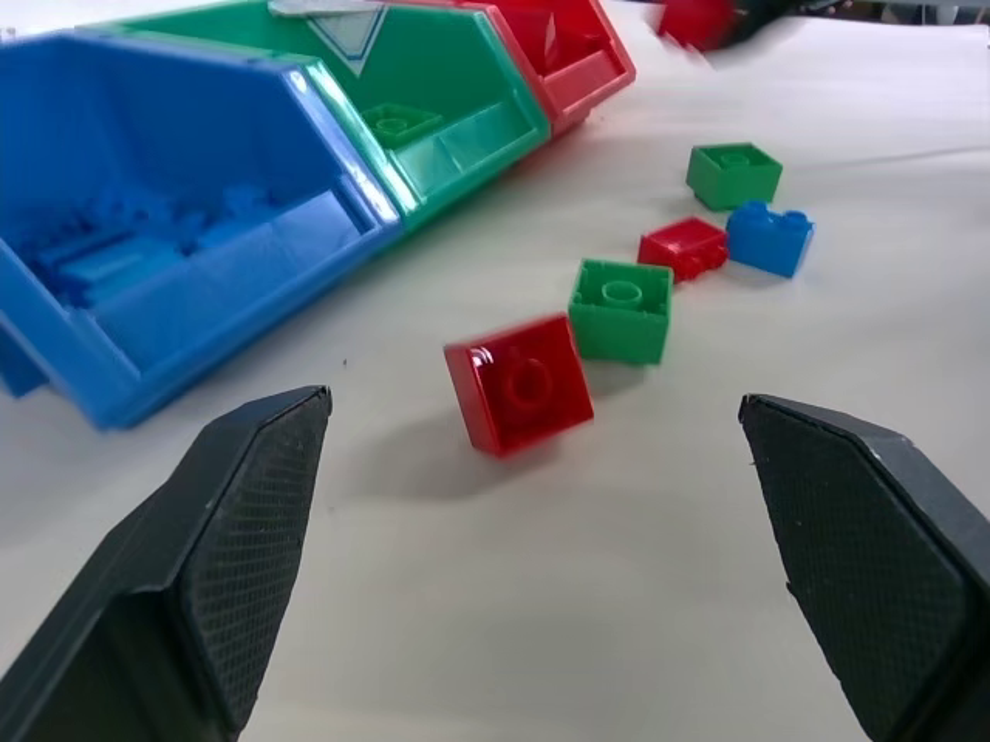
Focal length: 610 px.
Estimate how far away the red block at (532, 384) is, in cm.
17.6
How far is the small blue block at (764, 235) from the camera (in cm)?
23.8
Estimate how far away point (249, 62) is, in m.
0.22
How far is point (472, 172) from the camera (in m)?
0.27
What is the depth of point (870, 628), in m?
0.07
